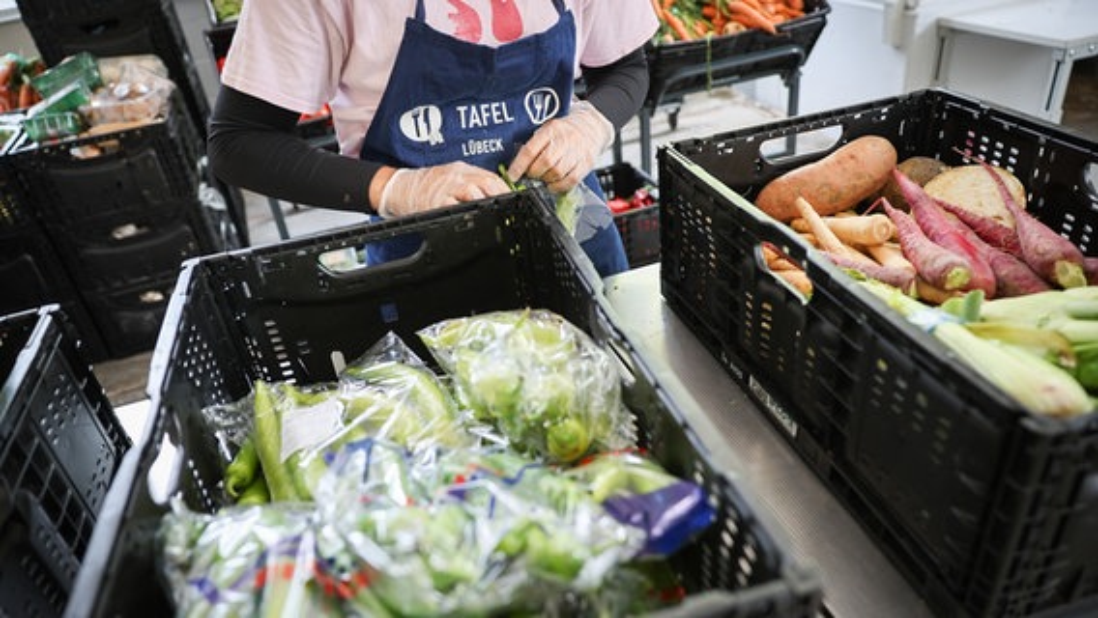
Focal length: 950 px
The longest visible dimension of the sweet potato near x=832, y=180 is 0.7 ft.
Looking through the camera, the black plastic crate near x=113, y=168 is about 8.0 ft away.
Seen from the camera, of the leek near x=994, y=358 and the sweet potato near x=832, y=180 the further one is the sweet potato.
